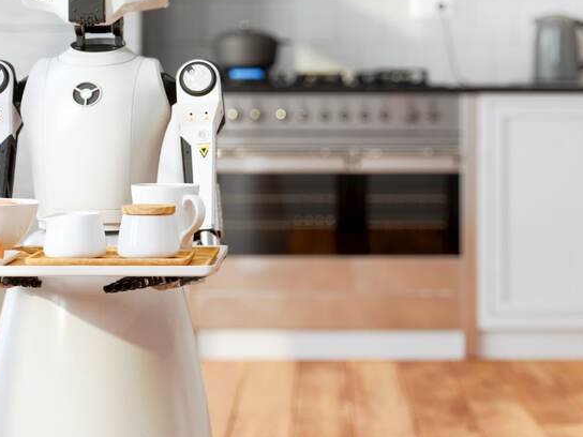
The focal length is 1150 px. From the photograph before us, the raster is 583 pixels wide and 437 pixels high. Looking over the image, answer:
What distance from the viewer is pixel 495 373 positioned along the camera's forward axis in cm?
388

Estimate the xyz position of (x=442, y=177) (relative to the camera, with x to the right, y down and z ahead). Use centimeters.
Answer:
(54, -15, 408)

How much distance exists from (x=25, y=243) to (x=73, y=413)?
0.29 meters

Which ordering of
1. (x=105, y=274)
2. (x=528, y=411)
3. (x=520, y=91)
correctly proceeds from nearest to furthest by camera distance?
(x=105, y=274), (x=528, y=411), (x=520, y=91)

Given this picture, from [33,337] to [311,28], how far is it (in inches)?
122

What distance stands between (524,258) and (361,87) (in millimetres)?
841

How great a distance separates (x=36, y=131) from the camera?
1.87m

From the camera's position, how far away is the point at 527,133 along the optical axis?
159 inches

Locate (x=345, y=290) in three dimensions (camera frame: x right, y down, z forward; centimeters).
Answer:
(19, 26, 410)

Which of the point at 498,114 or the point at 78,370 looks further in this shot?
the point at 498,114

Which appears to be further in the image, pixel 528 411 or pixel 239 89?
pixel 239 89

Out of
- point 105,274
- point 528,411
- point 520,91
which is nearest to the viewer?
point 105,274

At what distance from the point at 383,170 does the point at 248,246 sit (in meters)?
0.55

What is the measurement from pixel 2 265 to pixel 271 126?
2534mm

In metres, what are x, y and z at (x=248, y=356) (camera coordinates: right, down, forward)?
(-0.15, 0.49, 4.13)

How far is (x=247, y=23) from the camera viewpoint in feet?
15.0

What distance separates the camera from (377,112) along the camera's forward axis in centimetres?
404

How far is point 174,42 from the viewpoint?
4698 mm

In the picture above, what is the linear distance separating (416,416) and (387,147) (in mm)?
1108

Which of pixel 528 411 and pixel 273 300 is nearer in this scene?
pixel 528 411

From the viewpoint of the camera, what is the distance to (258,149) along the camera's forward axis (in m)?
4.06

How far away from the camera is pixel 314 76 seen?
168 inches

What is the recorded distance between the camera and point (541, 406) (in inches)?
135
